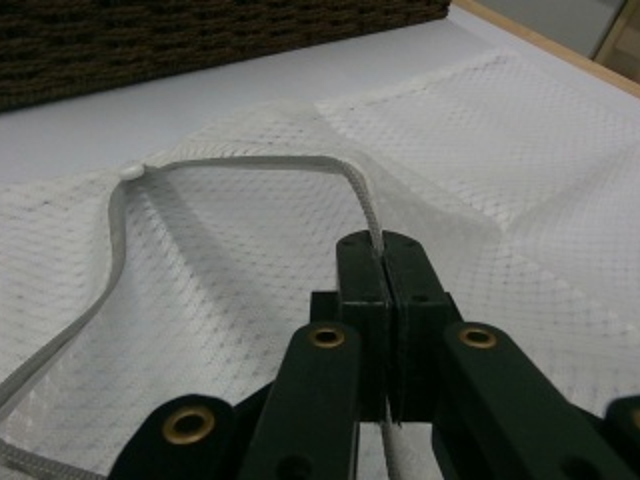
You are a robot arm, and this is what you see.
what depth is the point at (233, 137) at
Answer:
23.7 cm, roughly.
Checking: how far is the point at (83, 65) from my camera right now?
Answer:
That's 24.1 cm.
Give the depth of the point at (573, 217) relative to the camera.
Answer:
Estimated at 21.8 cm.
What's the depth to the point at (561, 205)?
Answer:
22.4 cm or so.
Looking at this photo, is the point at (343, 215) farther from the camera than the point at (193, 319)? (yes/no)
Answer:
yes
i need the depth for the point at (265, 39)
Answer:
About 29.5 cm.
